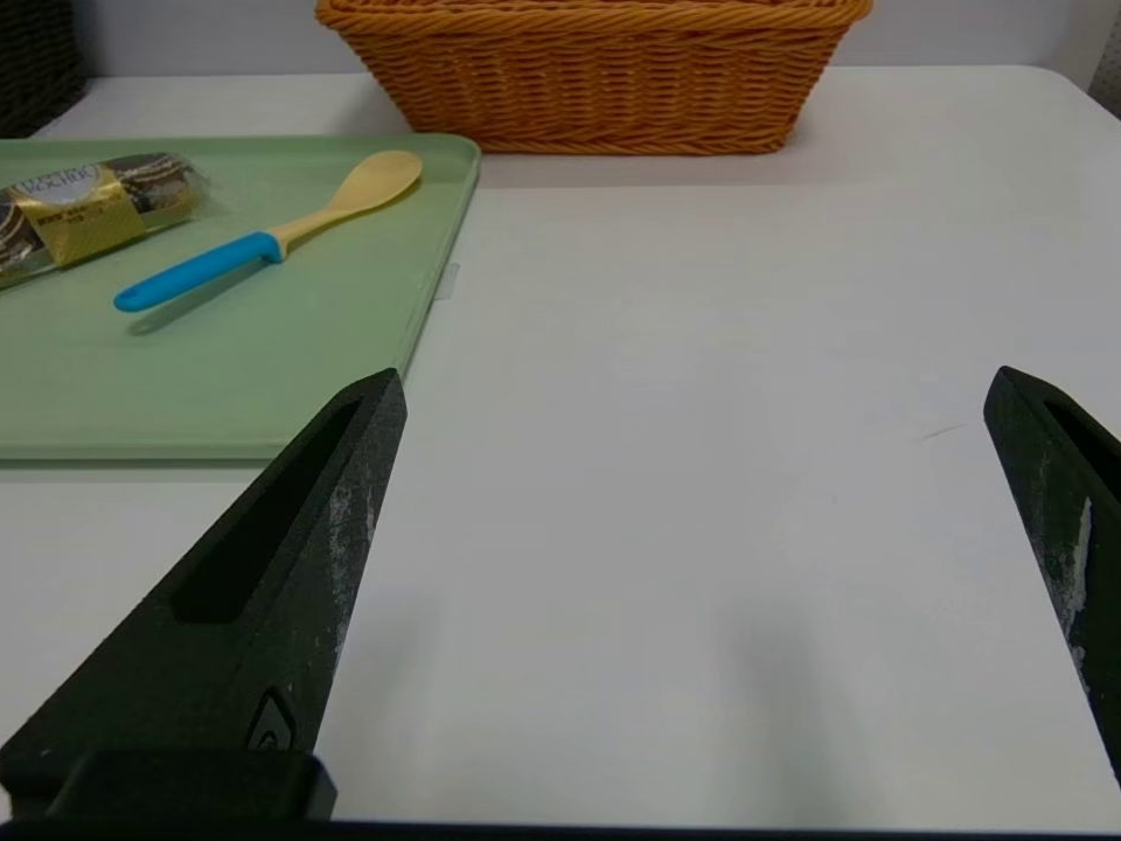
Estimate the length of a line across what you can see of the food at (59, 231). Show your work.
Real size ≈ 4.0 cm
Opposite edges: (40, 177), (71, 262)
Size in the image = sqrt((71 - 40)^2 + (262 - 177)^2) = 90 px
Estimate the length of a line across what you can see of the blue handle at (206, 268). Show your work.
Real size ≈ 7.3 cm
Opposite edges: (113, 301), (278, 243)
Size in the image = sqrt((278 - 113)^2 + (301 - 243)^2) = 175 px
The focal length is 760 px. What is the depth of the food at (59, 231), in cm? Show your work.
Depth = focal length * real size / size in the image = 760 * 4.0 / 90 = 33.8 cm
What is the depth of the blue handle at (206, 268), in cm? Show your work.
Depth = focal length * real size / size in the image = 760 * 7.3 / 175 = 31.7 cm
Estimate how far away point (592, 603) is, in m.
0.220
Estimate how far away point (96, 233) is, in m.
0.361
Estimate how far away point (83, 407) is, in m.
0.284
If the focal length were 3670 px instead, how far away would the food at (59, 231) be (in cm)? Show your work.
Depth = focal length * real size / size in the image = 3670 * 4.0 / 90 = 163.1 cm
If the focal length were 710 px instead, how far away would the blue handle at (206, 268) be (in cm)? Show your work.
Depth = focal length * real size / size in the image = 710 * 7.3 / 175 = 29.6 cm
